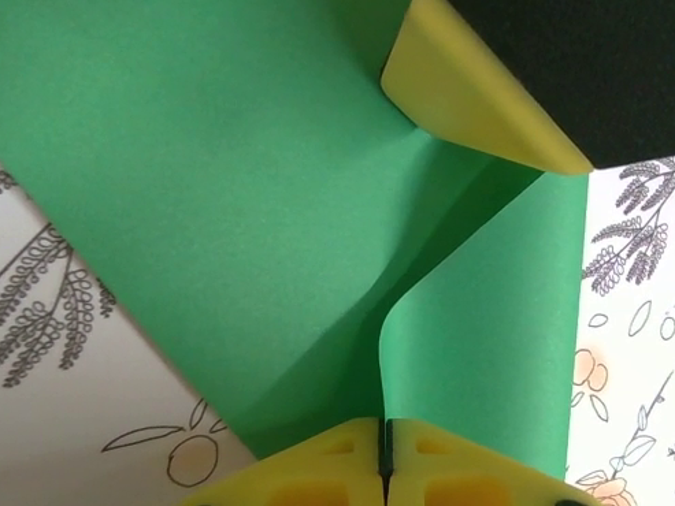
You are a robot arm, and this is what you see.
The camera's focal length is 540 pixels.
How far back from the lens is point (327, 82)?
9.8 centimeters
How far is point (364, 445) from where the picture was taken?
8.0 centimeters
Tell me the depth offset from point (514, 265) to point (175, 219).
-2.1 centimeters
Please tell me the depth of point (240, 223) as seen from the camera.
9.2 centimeters
